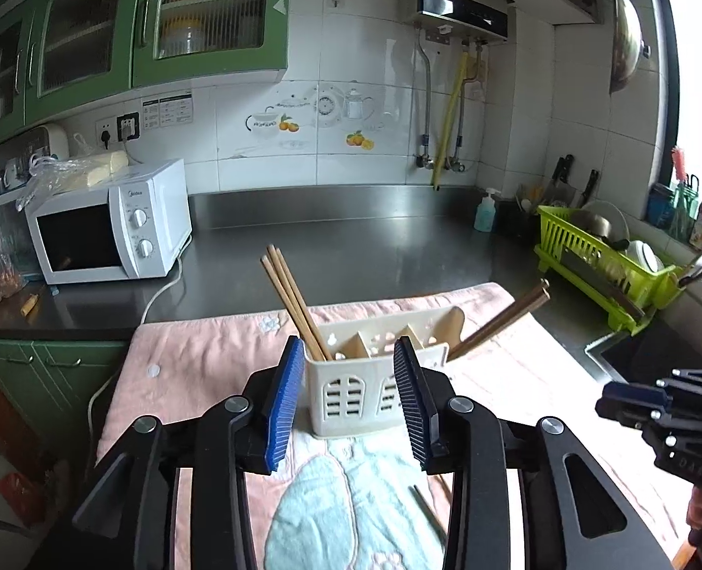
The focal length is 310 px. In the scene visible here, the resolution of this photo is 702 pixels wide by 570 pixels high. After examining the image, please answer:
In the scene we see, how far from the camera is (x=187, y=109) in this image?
76.3cm

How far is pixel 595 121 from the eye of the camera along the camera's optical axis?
2.376ft

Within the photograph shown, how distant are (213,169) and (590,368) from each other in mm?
1148

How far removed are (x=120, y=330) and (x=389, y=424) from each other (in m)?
0.55

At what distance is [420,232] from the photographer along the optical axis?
1.01 metres

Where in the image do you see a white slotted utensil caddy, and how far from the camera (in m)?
[372, 384], 0.315 m

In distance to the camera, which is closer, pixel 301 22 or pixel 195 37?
pixel 195 37

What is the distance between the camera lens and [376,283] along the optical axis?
0.71 meters

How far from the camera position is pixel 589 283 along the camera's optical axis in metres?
0.62

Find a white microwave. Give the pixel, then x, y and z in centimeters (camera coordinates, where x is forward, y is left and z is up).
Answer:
[108,228], at (55.9, 56.9, 12.3)

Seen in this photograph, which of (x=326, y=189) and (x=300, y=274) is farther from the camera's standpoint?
(x=326, y=189)

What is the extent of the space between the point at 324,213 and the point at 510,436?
3.409 feet

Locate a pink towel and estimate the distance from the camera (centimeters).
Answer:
(203, 359), 45.4 centimeters

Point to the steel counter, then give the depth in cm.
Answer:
(346,247), 88.2 cm

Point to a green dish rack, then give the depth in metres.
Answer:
(604, 268), 0.580 metres

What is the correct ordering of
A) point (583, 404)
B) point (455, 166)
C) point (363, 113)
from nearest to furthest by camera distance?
point (583, 404), point (363, 113), point (455, 166)

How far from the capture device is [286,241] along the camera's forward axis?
2.939 ft

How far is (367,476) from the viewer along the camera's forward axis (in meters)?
0.32

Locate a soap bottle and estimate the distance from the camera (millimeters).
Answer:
(485, 212), 1031 millimeters

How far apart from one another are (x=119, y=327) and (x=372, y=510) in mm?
576

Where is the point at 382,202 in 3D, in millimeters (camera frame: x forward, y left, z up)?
(1094, -114, 295)

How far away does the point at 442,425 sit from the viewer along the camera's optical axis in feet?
0.25

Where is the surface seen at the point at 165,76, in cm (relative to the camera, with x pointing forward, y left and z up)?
(47.1, 40.1, 44.0)
